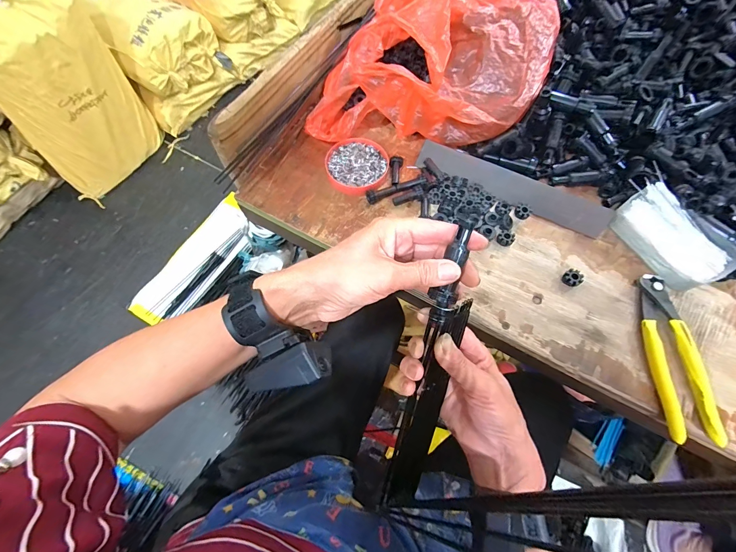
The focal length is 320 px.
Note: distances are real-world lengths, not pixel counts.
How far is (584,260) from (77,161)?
168.2 cm

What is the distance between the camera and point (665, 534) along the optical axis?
0.713 metres

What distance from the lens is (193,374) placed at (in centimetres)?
24.9

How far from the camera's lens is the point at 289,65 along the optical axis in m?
0.391

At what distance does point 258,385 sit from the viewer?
0.832 feet

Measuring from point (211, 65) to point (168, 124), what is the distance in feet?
1.064

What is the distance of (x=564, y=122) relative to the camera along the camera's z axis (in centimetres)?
41.2

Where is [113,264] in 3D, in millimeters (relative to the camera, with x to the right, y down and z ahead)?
(-998, -44, 1251)

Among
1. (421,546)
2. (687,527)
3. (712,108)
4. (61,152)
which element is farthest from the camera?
(61,152)

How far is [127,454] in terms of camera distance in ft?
3.162

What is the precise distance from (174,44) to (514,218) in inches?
59.09

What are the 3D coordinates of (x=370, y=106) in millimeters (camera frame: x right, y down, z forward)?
(3, -221, 415)

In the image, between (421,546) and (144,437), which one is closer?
(421,546)

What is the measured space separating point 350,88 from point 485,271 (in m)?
0.291

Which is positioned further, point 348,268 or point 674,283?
point 674,283

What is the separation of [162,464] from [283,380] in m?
1.039

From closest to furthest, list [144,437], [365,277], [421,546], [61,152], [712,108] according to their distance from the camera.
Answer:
[365,277]
[421,546]
[712,108]
[144,437]
[61,152]

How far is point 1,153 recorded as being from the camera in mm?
1163

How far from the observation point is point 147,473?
3.126ft

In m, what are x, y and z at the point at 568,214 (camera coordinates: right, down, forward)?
(0.241, -0.073, 0.383)

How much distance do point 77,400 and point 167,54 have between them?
1497mm

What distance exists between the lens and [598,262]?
37.5cm

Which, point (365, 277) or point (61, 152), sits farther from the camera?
point (61, 152)
